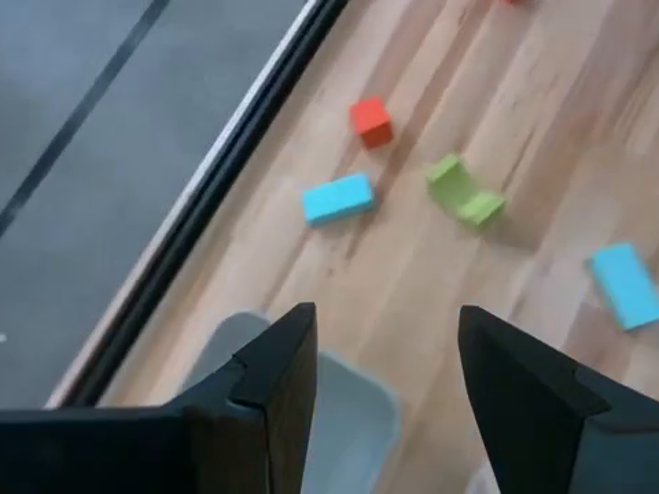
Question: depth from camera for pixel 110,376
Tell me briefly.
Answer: Measured from the camera, pixel 110,376 is 401 mm away.

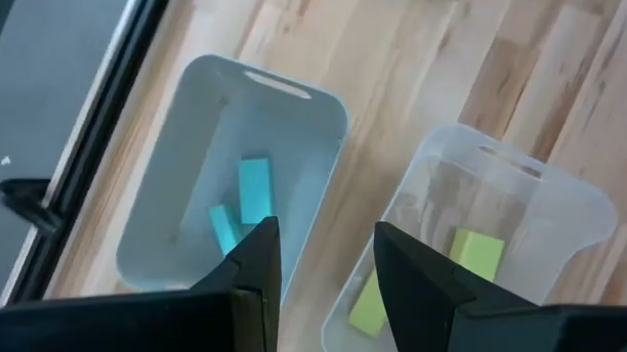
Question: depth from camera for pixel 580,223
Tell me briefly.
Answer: Measured from the camera, pixel 580,223 is 296 mm away.

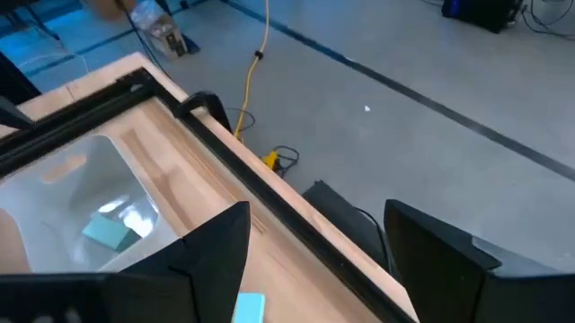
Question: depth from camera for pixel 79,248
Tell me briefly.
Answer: Measured from the camera, pixel 79,248 is 377 mm away.

